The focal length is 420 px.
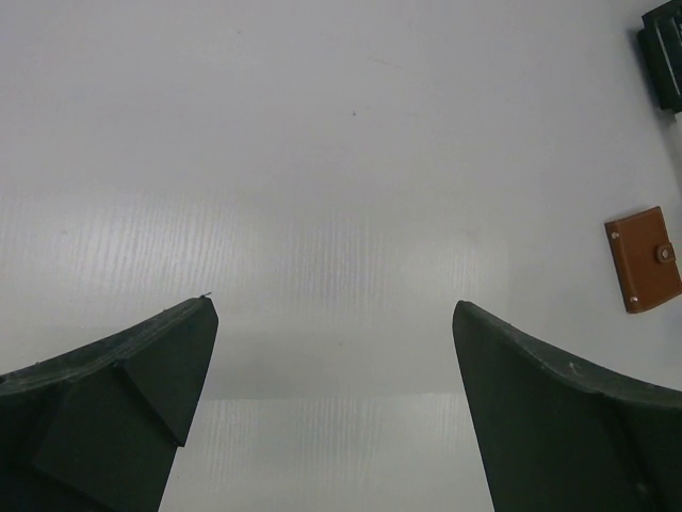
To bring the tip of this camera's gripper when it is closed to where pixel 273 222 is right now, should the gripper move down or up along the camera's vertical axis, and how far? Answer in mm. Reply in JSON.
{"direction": "up", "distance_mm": 43}

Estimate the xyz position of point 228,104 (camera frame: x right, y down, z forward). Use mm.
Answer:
(-88, -117, 320)

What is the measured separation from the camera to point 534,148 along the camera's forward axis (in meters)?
0.42

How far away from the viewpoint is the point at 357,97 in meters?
0.36

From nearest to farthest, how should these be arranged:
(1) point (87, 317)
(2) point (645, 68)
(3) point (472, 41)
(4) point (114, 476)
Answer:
1. (4) point (114, 476)
2. (1) point (87, 317)
3. (3) point (472, 41)
4. (2) point (645, 68)

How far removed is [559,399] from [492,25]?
1.465 ft

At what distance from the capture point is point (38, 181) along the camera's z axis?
10.72 inches

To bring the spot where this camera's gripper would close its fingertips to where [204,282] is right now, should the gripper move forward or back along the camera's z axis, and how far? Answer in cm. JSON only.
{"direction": "forward", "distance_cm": 15.4}

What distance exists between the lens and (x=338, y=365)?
333mm

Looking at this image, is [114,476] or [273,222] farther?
[273,222]

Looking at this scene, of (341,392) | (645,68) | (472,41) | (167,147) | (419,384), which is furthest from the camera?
(645,68)

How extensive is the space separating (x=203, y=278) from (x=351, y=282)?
0.12 metres

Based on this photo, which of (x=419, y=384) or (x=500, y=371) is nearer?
(x=500, y=371)

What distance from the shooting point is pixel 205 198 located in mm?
308

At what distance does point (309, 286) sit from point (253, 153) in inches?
4.41

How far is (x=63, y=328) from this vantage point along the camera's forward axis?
27.0 cm

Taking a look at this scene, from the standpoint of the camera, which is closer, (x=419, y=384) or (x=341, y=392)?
(x=341, y=392)

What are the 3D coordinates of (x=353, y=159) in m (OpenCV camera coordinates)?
(0.008, -0.082, 0.352)

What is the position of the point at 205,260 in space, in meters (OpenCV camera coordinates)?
(-0.101, 0.002, 0.304)

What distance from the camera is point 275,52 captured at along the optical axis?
336 millimetres

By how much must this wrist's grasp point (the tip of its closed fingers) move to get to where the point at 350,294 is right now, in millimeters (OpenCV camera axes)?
(9, 14, 192)

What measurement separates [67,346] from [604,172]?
527mm

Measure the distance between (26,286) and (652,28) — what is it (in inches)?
25.87

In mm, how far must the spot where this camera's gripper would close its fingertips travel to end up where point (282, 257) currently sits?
181

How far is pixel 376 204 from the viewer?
1.169 feet

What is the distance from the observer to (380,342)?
34.7 centimetres

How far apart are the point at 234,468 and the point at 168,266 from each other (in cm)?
15.3
